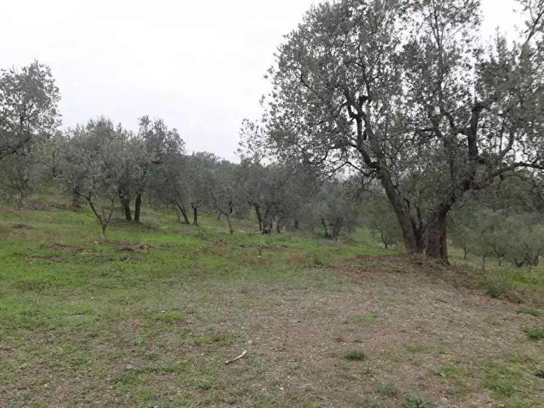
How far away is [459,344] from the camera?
696cm

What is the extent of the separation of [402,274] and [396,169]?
14.1 feet

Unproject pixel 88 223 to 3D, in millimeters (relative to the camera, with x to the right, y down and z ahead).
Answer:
(-13892, 1454, 26953)

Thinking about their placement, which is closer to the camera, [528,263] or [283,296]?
[283,296]

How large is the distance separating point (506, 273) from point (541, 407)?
16140 millimetres

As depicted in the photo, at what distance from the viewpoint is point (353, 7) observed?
15055 mm

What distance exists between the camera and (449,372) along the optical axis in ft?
18.7

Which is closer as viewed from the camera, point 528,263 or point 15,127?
point 15,127

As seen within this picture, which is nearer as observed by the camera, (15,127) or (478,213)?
(15,127)

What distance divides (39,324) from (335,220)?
43525mm

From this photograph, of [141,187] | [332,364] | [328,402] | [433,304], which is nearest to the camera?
[328,402]

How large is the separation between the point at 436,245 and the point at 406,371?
38.8 ft

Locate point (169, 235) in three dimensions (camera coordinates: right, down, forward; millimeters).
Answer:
(-7381, 2263, 25656)

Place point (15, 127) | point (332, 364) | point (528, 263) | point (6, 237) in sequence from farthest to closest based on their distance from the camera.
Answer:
1. point (528, 263)
2. point (15, 127)
3. point (6, 237)
4. point (332, 364)

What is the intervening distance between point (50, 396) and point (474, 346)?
23.9ft

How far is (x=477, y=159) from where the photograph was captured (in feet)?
42.6

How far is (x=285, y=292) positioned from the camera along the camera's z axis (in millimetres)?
10922

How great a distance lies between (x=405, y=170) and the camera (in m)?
15.0

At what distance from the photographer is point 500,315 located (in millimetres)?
9367

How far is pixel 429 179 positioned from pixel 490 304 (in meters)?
5.34

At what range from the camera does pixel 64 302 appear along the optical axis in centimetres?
938

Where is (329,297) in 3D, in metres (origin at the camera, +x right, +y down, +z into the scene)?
(1.69, 2.72, 10.36)

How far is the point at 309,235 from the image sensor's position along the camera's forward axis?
1873 inches
